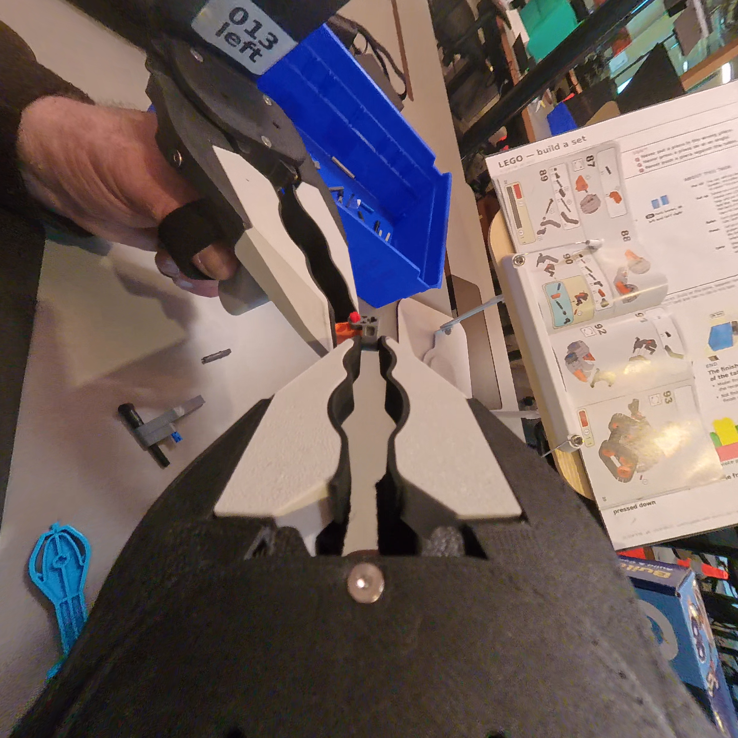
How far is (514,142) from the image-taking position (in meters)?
2.024

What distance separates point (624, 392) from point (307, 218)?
343 millimetres

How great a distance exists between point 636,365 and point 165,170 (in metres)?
0.413

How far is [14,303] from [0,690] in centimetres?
21.9

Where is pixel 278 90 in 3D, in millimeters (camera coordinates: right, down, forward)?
(-110, -340, 377)

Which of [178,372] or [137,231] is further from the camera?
[178,372]

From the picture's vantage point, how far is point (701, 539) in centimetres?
98.4

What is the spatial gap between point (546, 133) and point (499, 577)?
262.4 cm

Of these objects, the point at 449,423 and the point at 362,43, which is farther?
the point at 362,43

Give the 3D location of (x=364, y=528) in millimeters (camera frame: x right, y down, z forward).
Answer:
(-4, 172, 335)

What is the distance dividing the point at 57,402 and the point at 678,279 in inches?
21.89

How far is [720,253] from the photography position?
321 millimetres

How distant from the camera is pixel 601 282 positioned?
1.043 ft

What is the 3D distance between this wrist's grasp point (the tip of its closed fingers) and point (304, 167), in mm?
118

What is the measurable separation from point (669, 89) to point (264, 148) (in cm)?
204.1

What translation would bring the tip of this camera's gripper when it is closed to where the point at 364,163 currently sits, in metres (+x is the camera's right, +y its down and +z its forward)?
(-0.006, -0.277, 0.286)

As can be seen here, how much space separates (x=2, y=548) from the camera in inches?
7.04

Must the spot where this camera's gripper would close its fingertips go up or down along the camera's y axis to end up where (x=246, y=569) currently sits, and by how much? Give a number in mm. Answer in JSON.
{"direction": "down", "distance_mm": 48}

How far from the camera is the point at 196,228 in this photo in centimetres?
14.9

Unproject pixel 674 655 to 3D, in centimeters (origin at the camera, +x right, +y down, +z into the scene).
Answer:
(23.6, 22.1, 24.0)

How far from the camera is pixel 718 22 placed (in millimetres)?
4531

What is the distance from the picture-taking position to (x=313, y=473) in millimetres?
71

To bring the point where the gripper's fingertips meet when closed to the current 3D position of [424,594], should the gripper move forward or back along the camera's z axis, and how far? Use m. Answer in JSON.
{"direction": "back", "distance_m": 0.104}

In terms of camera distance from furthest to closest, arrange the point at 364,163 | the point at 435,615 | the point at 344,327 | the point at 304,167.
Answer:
the point at 364,163
the point at 304,167
the point at 344,327
the point at 435,615

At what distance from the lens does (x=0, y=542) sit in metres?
0.179

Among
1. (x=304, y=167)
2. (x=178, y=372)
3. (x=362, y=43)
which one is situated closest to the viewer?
(x=304, y=167)
